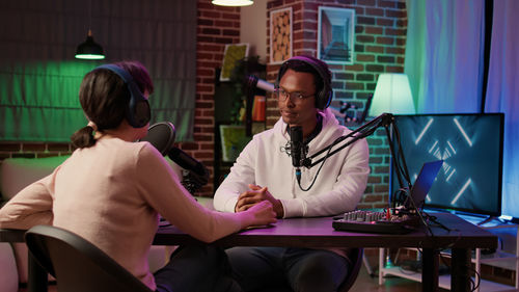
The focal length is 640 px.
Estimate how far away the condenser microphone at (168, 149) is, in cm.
213.9
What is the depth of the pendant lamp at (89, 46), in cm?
575.4
